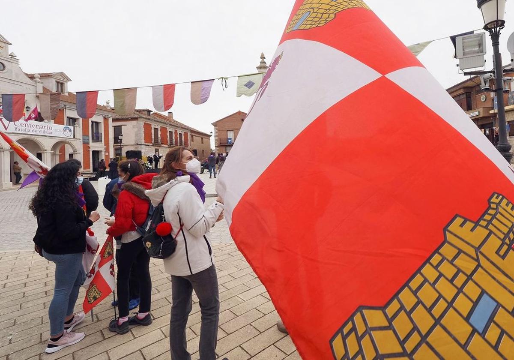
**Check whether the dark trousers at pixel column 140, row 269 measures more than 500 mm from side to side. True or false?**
False.

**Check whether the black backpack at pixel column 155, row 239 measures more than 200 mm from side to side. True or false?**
True.

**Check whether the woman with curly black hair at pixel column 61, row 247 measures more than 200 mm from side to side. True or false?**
True.

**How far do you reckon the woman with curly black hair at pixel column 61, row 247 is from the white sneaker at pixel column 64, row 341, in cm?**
81

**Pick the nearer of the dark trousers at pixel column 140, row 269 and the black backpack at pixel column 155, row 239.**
black backpack

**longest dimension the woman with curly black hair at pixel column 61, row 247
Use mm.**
1493

